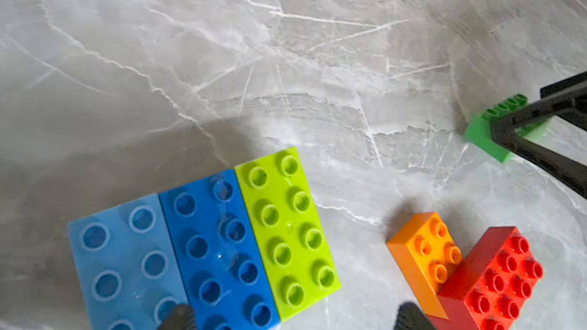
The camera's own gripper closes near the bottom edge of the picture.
With respect to the fingers, the dark blue brick seen at (221,260) is located on the left.
Projected onto the approach axis, the distance from the fingertips to the lime brick seen at (291,232) comes to 2.4 inches.
Relative to the jaws, the side-to-side position of the pale blue brick seen at (120,265) is 2.4 inches left.
From the lens, the pale blue brick seen at (120,265) is about 5.1 inches away.
